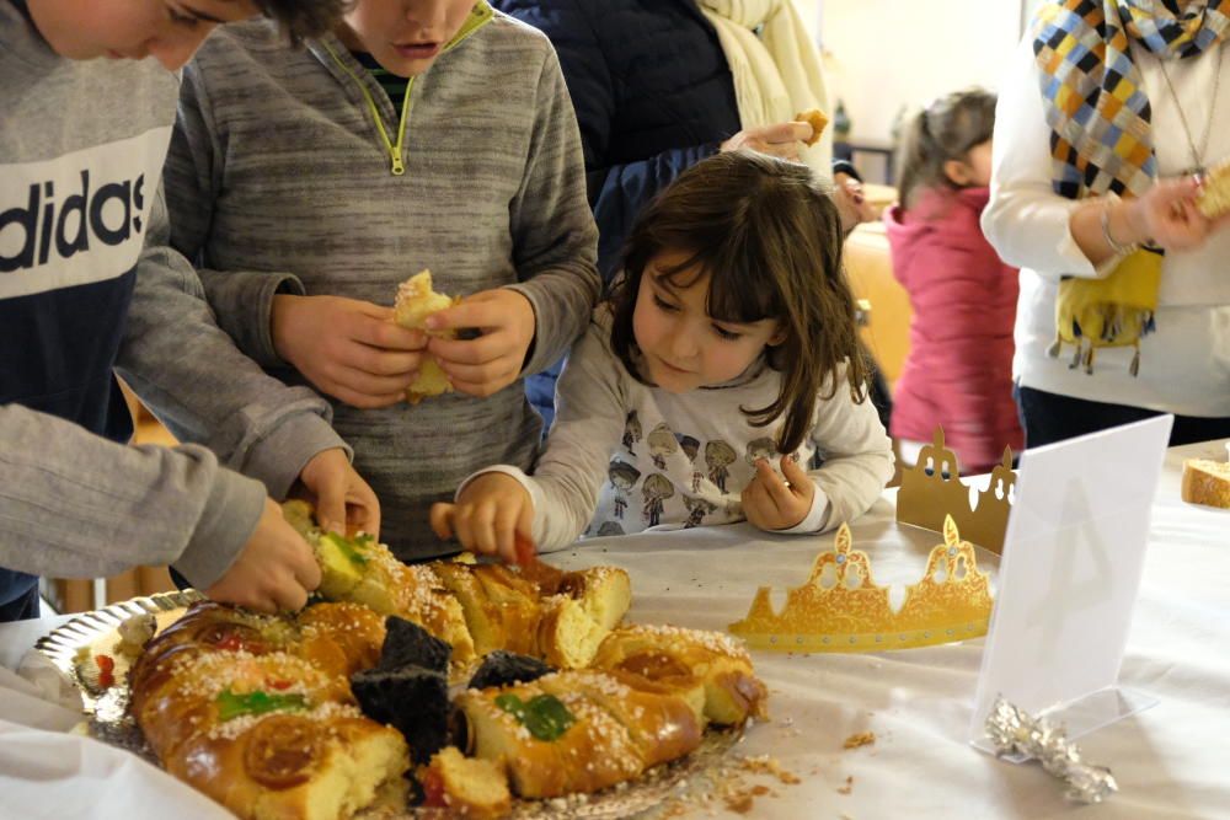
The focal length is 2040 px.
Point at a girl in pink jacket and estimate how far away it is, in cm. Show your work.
Position in the image: (955, 289)
Endpoints: (944, 97), (966, 473)
Span in the image = √((966 − 944)² + (473 − 97)²) = 377 px
Real span ≈ 50.5 cm
Depth = focal length × real span ÷ span in the image = 2040 × 50.5 ÷ 377 = 273.3 cm
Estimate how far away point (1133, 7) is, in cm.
179.8
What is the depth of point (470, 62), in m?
1.50
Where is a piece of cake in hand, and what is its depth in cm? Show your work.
Position in the image: (415, 320)
Endpoints: (417, 273), (429, 396)
Span in the image = √((429 − 417)² + (396 − 273)²) = 124 px
Real span ≈ 8.4 cm
Depth = focal length × real span ÷ span in the image = 2040 × 8.4 ÷ 124 = 138.2 cm
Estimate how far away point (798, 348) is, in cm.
152.5
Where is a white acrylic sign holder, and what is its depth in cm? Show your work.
Position in the image: (1073, 580)
Endpoints: (1021, 757), (1110, 430)
Span in the image = √((1110 − 1021)² + (757 − 430)²) = 339 px
Real span ≈ 20.6 cm
Depth = focal length × real span ÷ span in the image = 2040 × 20.6 ÷ 339 = 124.0 cm
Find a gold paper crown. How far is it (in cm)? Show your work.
Position in the image: (867, 605)
Endpoints: (730, 627), (988, 588)
Span in the image = √((988 − 730)² + (627 − 588)²) = 261 px
Real span ≈ 17.1 cm
Depth = focal length × real span ÷ span in the image = 2040 × 17.1 ÷ 261 = 133.7 cm
